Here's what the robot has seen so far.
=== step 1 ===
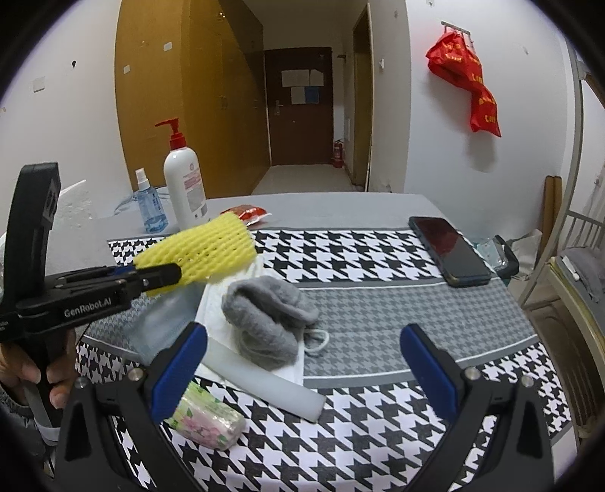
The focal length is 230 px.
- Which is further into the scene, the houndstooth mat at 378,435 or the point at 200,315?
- The point at 200,315, it's more distant.
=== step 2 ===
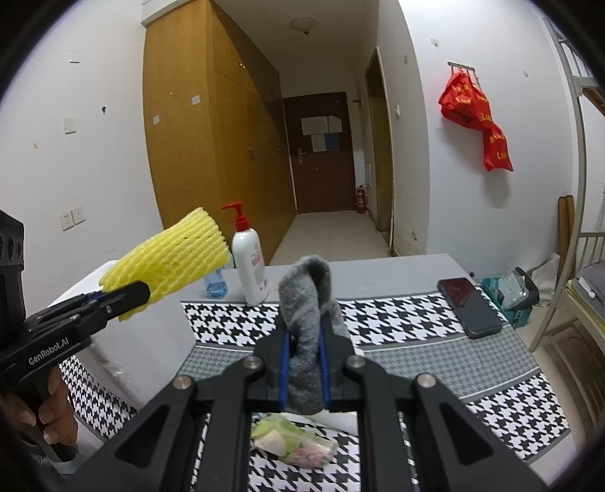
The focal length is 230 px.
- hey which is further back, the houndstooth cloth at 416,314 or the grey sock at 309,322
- The houndstooth cloth is the farther one.
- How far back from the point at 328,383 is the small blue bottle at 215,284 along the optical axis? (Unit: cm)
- by 41.4 centimeters
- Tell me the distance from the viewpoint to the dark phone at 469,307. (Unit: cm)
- Estimated at 32.7 centimeters.
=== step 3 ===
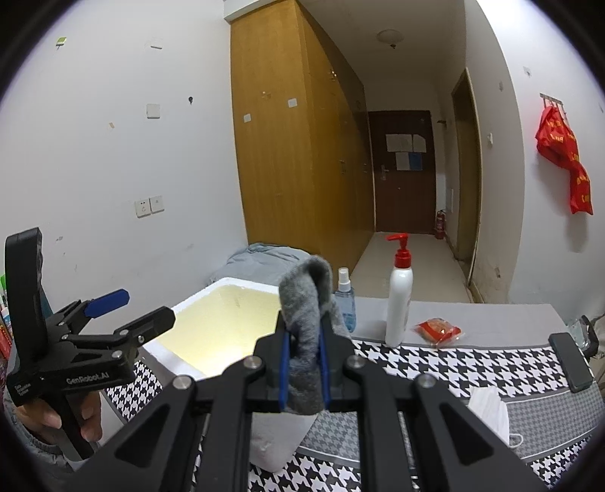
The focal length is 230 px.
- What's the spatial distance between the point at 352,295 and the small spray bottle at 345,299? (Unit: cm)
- Close to 1.6 centimeters.
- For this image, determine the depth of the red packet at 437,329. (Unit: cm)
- Somewhere near 36.7 centimeters.
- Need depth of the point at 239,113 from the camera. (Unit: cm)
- 141.6 centimeters or so.
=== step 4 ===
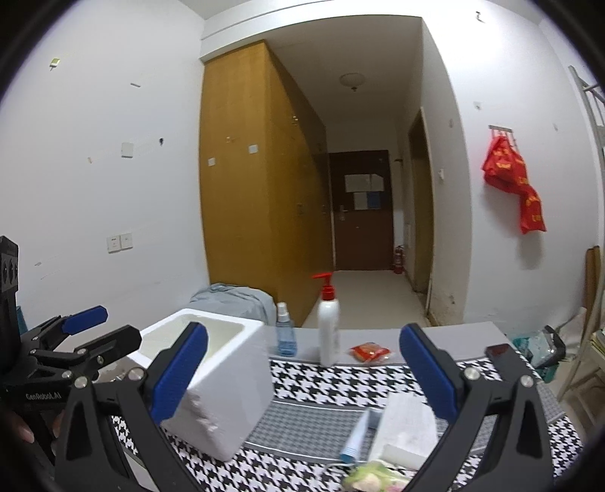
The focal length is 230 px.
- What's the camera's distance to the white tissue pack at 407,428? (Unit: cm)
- Approximately 24.2 centimeters.
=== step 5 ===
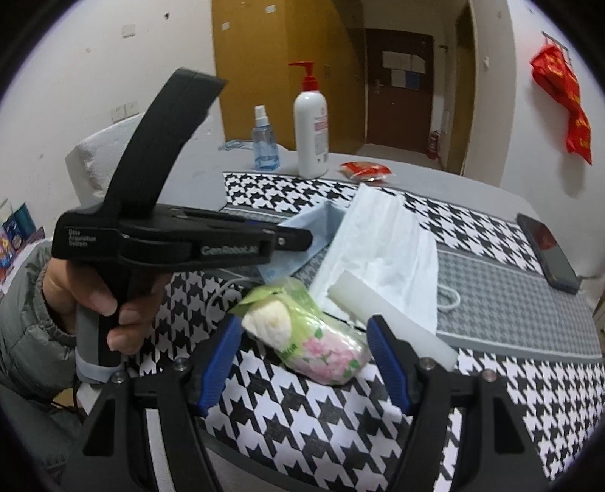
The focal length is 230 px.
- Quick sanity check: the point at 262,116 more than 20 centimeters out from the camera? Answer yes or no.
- yes
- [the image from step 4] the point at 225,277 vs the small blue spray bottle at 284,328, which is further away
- That's the point at 225,277.
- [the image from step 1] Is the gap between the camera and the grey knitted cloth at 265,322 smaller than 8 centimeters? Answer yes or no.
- no
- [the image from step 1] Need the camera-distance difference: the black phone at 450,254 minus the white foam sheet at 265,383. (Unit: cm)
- Around 12.0 centimeters deeper.
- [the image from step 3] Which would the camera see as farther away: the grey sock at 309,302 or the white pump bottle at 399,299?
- That's the white pump bottle.
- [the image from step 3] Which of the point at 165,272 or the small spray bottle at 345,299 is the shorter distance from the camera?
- Pretty sure it's the small spray bottle at 345,299.
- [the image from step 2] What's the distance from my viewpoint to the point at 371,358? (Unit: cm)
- Close to 29.7 centimeters.
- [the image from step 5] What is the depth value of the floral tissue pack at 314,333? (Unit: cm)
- It's roughly 12.0 centimeters from the lens.
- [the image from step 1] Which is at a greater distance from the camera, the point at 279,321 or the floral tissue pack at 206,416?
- It would be the point at 279,321.
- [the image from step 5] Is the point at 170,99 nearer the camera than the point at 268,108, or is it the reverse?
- Should be the point at 170,99.
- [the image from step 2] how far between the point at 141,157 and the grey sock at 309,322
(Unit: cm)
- Around 181.6 centimeters, point to point.
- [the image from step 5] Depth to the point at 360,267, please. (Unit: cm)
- About 18.3 centimeters.
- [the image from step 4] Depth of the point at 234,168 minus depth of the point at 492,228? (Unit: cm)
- The point at 234,168 is farther by 48.9 centimeters.
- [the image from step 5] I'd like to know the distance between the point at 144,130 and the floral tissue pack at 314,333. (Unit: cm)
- roughly 13.0 centimeters
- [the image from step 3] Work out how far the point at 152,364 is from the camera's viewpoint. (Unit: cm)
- 19.3 centimeters.
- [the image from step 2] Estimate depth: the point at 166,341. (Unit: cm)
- 28.4 centimeters.
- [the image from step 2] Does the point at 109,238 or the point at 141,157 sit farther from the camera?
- The point at 141,157 is deeper.
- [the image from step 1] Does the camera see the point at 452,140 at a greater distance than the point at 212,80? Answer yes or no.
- no
